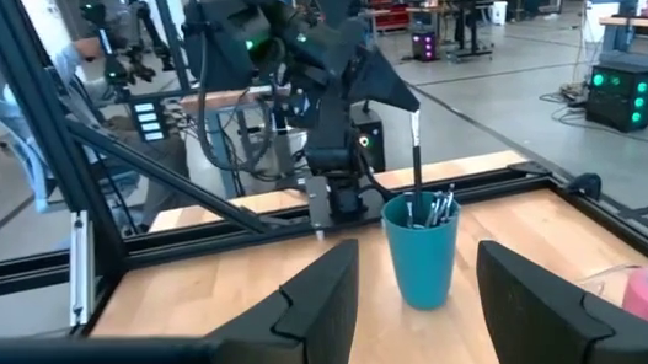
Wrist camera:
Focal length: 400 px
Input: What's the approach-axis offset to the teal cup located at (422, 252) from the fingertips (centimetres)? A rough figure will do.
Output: 28 cm.
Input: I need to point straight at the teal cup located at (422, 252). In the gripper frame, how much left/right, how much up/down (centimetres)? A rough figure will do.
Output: 3 cm right and 16 cm down.
